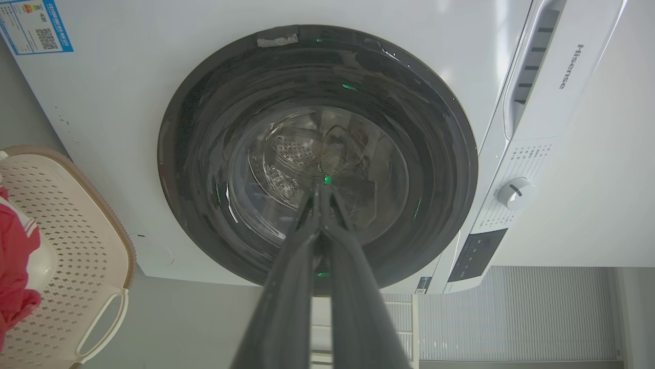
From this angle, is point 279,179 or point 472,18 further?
point 279,179

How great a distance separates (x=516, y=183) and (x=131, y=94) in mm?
668

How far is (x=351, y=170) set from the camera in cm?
46.2

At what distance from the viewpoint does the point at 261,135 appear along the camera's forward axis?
0.40 metres

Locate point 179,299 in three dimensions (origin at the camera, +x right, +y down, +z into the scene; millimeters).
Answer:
(-448, 372, 749)

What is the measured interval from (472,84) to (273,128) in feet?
0.99

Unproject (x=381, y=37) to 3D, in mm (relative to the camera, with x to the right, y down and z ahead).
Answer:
(68, -173, 309)

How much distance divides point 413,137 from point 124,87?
43.9cm

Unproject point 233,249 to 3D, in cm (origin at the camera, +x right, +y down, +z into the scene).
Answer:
(-18.1, 14.1, 48.5)

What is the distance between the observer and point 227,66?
0.31 metres

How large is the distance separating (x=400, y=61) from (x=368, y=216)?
28.6cm

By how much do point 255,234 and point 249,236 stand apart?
1.1 cm

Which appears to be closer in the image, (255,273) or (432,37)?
(432,37)

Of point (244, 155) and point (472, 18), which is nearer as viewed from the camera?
point (472, 18)

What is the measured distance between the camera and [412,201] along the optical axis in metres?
0.42

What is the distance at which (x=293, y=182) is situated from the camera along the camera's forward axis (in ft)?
1.60

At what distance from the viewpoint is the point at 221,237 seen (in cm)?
46.8

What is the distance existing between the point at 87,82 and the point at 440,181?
22.40 inches

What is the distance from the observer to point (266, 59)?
30.4cm

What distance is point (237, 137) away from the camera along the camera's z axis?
1.254 feet

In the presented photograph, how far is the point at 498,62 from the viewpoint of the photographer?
0.34 metres
